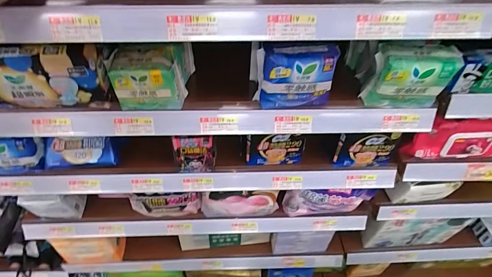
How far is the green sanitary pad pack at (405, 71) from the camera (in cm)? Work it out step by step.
Edges: (373, 64), (463, 66)
Real span ≈ 14.5 cm
Span in the image = √((463 - 373)² + (66 - 64)²) = 90 px
Focal length ≈ 310 px
Depth = focal length × real span / span in the image = 310 × 14.5 / 90 = 49.9 cm
